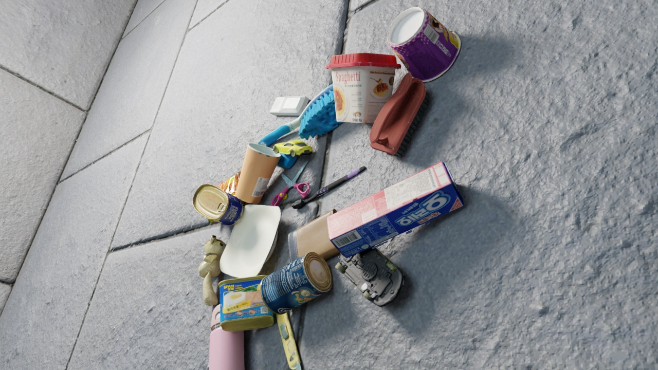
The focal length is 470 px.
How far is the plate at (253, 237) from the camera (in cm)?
100.6
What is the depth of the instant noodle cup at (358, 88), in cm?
89.1
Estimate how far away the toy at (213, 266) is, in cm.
105.4
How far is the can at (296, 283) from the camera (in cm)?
82.9
